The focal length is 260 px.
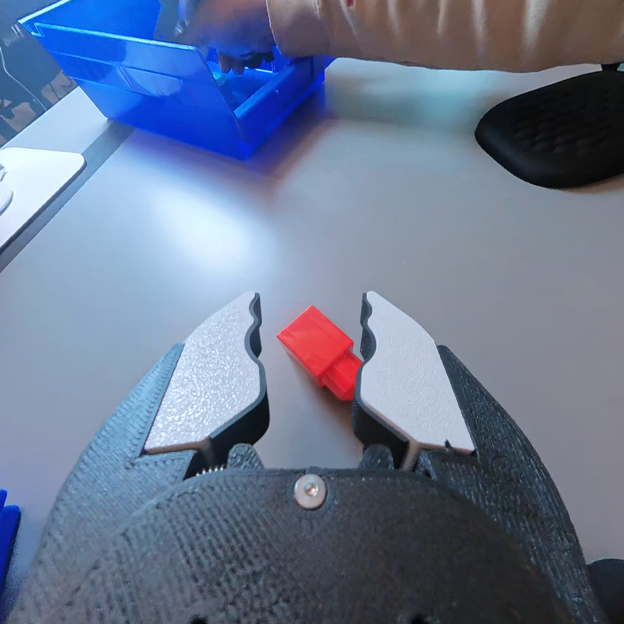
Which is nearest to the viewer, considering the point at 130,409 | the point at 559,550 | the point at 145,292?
the point at 559,550

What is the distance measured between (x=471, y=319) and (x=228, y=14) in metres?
0.377

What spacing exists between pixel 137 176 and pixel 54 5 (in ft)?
0.718

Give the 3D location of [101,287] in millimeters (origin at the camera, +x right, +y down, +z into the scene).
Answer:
(-194, -23, 240)

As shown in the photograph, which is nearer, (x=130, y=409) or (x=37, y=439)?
(x=130, y=409)

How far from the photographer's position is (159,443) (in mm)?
62

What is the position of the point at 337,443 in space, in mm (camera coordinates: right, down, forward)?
(16, 82, 163)

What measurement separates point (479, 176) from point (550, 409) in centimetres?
21.4

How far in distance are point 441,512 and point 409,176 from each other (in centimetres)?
28.8

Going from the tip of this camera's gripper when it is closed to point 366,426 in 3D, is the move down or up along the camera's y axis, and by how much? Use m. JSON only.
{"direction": "down", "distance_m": 0.040}

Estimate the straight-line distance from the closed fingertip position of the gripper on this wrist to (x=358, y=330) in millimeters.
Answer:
66

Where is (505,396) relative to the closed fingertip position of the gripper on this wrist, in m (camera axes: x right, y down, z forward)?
(0.122, 0.062, 0.021)

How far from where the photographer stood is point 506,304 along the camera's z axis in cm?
19.2

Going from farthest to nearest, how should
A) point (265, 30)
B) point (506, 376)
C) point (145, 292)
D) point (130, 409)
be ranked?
point (265, 30)
point (145, 292)
point (506, 376)
point (130, 409)

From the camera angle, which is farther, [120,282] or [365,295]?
[120,282]

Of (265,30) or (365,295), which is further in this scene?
(265,30)

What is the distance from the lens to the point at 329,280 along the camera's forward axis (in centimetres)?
21.8

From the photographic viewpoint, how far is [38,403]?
195mm

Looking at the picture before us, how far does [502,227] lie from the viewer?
0.224 meters

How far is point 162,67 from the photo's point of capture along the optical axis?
24.1cm

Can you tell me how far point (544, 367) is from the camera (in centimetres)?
17.0

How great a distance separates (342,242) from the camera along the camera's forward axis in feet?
0.772

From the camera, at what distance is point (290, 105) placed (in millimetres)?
311

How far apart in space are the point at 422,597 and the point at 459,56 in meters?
0.385

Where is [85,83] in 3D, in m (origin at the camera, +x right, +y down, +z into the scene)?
(-0.285, -0.288, 0.330)

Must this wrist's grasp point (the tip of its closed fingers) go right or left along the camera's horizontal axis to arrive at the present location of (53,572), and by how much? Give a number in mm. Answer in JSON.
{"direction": "left", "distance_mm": 42}

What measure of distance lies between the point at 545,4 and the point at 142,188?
40.4 centimetres
